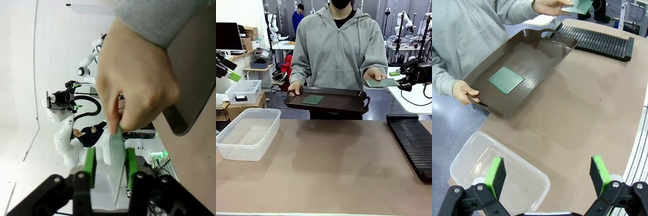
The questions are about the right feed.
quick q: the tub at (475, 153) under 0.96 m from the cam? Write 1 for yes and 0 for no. 1
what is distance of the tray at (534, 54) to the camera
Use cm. About 61.3 cm
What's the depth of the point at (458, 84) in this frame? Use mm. About 521 mm
